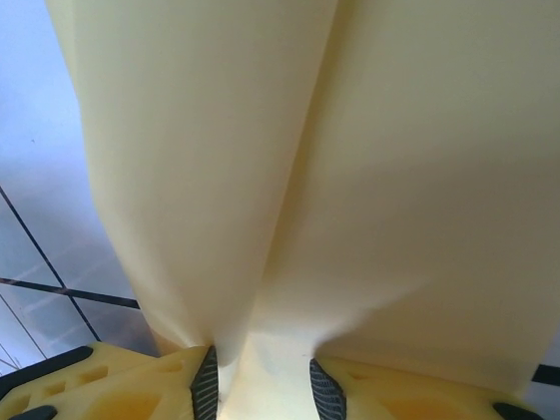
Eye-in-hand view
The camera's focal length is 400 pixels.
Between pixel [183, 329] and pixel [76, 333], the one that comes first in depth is pixel [183, 329].
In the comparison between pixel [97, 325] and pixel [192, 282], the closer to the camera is pixel [192, 282].
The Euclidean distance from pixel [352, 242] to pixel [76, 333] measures 15.5 centimeters.
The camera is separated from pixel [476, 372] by 6.9 centimeters.
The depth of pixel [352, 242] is 7.1 centimeters.
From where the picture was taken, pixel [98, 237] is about 11.2 centimeters away.
